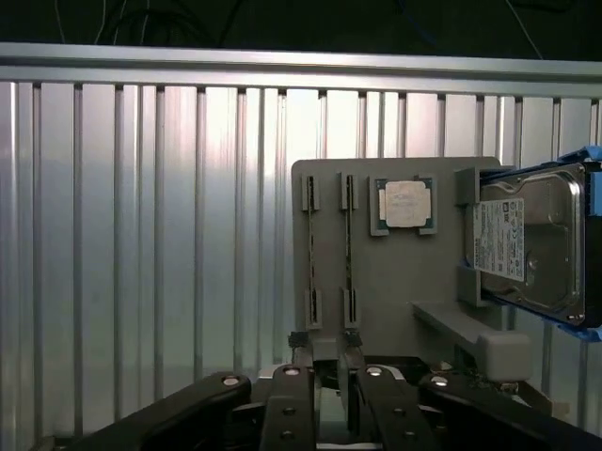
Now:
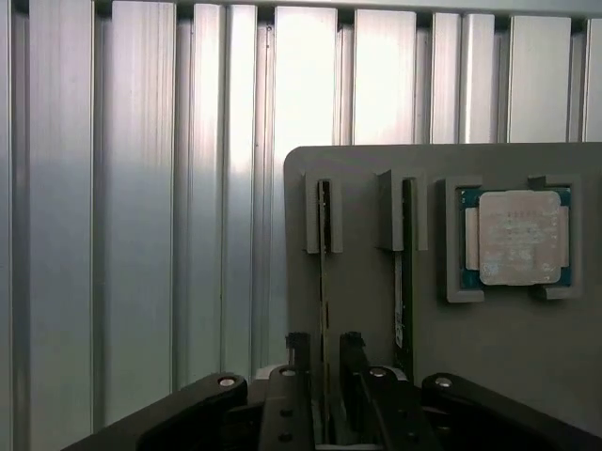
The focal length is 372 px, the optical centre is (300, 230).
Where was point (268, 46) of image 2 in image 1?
[283, 107]
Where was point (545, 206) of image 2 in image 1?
[418, 188]
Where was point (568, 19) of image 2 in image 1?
[435, 94]
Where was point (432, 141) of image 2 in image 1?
[366, 157]
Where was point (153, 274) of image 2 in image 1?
[226, 224]
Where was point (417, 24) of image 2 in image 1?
[359, 96]
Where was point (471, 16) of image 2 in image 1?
[386, 93]
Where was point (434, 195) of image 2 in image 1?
[365, 184]
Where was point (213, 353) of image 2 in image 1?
[256, 264]
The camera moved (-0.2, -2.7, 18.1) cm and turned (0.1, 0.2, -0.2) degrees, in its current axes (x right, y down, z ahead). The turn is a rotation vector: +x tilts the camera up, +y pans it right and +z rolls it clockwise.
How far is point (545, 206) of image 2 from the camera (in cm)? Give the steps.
Same point in image 1: (418, 188)
Lens distortion: small
Without the rotation = (418, 188) rotated by (-0.1, -0.2, 0.2) degrees = (417, 189)
Shift in x = 417 − 545 = -128 px
Pixels from centre = 417 − 300 = 117 px
Depth = (focal length × move right − pixels from centre × move ahead) / shift = (372 × (-0.2) − 117 × 18.1) / (-128) = (-74.4 − 2117.7) / (-128) = -2192.1 / (-128) = 17.1 cm
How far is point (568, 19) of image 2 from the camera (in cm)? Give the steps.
Same point in image 1: (435, 94)
Lens distortion: small
Without the rotation = (435, 94) rotated by (-0.1, -0.2, 0.2) degrees = (434, 95)
Shift in x = 434 − 568 = -134 px
Pixels from centre = 434 − 300 = 134 px
Depth = (focal length × move right − pixels from centre × move ahead) / shift = (372 × (-0.2) − 134 × 18.1) / (-134) = (-74.4 − 2425.4) / (-134) = -2499.8 / (-134) = 18.7 cm
